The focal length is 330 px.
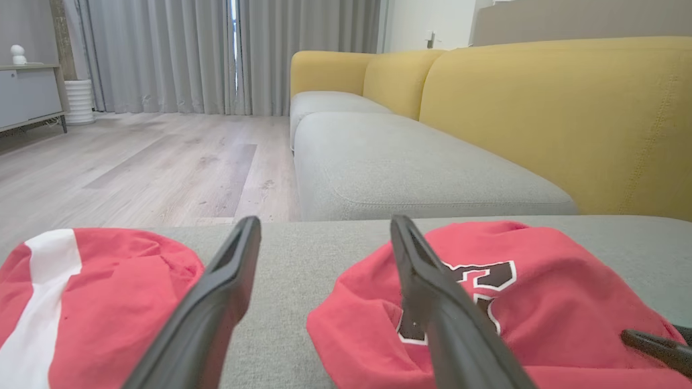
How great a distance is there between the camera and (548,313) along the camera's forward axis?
0.22 meters

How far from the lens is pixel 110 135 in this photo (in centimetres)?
229.0

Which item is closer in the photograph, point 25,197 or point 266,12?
point 25,197

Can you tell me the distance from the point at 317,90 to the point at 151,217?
1.89 meters

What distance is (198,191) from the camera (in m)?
1.45

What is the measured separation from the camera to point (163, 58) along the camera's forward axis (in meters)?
3.17

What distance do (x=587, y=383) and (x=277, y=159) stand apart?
6.319ft

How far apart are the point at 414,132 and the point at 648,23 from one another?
69.6 centimetres

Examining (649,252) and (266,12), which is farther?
(266,12)

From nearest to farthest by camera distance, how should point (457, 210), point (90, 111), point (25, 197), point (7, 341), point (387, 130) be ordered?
point (7, 341)
point (457, 210)
point (387, 130)
point (25, 197)
point (90, 111)

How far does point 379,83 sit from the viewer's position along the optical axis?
7.588 ft

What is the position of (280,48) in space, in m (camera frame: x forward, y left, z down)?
(3.338, 0.671, -1.504)

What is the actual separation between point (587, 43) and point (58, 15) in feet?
11.03

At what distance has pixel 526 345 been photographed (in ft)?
0.71

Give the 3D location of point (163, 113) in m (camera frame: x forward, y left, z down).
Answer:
(3.291, 1.898, -0.851)

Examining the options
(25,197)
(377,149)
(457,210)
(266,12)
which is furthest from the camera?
(266,12)

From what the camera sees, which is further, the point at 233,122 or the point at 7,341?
the point at 233,122

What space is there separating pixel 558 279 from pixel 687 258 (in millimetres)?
310

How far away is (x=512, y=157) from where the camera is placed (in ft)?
3.27

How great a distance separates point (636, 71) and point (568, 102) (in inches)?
5.97

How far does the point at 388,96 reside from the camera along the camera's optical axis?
2091 mm

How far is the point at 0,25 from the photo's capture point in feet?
6.50

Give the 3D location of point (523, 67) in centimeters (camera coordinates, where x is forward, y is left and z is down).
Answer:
(98.0, -51.4, -37.1)
